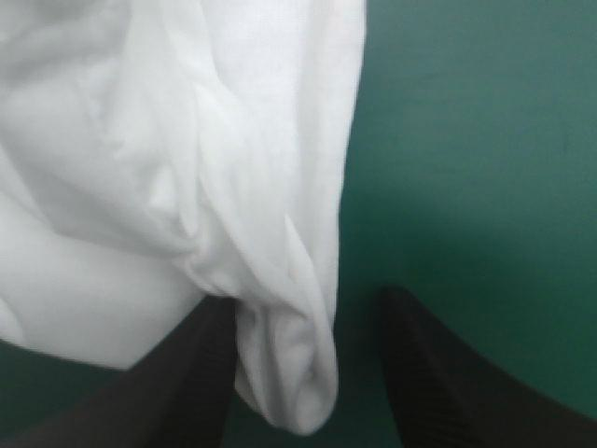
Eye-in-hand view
- Is the T-shirt at (270, 216) less than 20 centimetres from the camera? (Y/N)
- Y
- Estimate the real-world distance between the T-shirt at (270, 216) and the point at (89, 290).
- Approximately 5.1 centimetres.
- Guess how far the point at (19, 124) is from the lens.
- It's 10.2 centimetres away.
